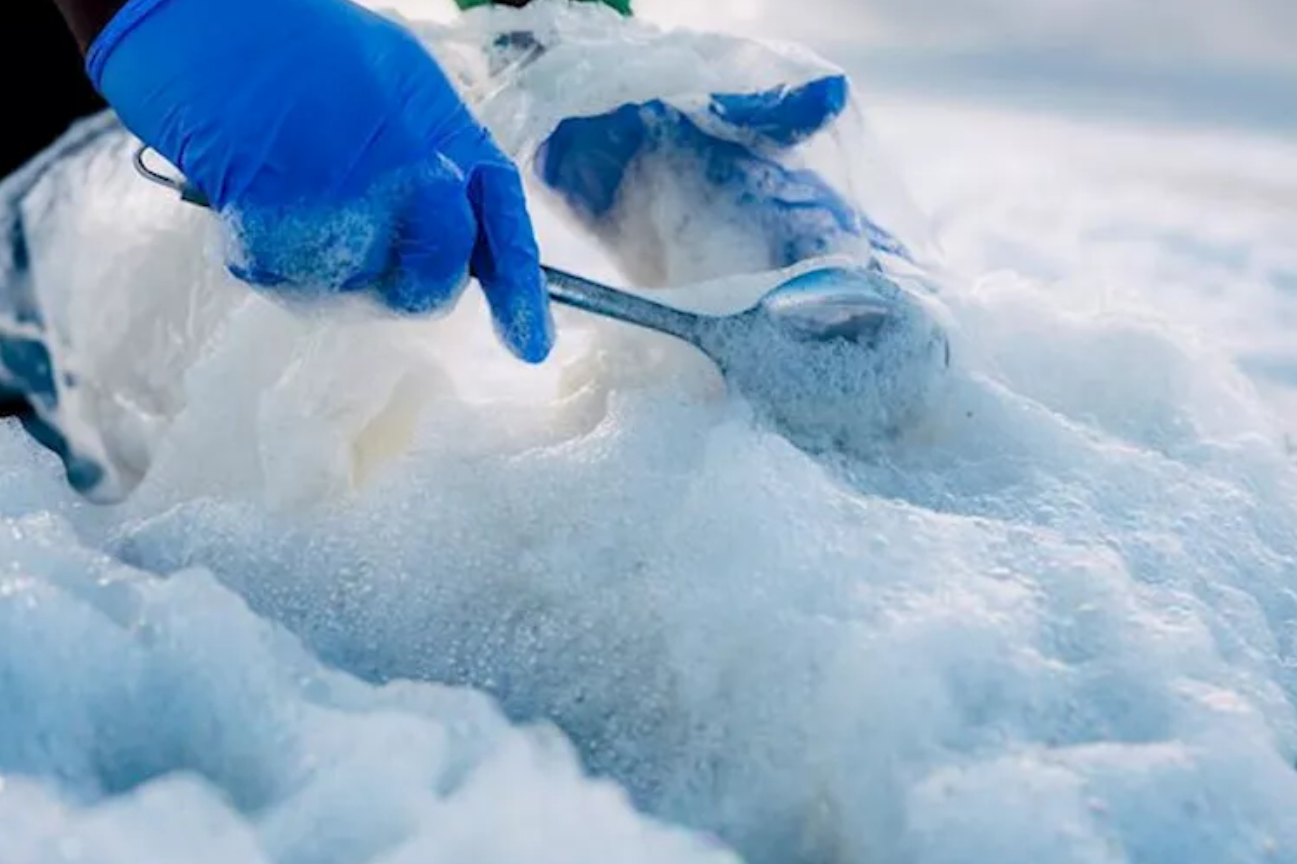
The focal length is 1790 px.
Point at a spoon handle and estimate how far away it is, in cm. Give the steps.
Pixel: (555, 274)
Opposite edges: (134, 163), (697, 328)
Span in pixels = √((697 - 134)² + (328 - 163)²) = 587 px
Real span ≈ 21.5 cm
Distance from the camera = focal length × real span / span in pixels = 1790 × 21.5 / 587 = 65.6 cm
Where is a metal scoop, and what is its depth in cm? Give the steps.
Pixel: (779, 346)
Opposite edges: (134, 167), (933, 380)
Span in pixels = √((933 - 134)² + (380 - 167)²) = 827 px
Real span ≈ 30.6 cm
Distance from the camera = focal length × real span / span in pixels = 1790 × 30.6 / 827 = 66.2 cm
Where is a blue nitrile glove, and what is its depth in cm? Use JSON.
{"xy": [323, 139], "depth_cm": 60.1}
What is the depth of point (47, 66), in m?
0.993
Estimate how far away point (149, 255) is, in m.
0.845
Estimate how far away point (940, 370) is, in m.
0.677
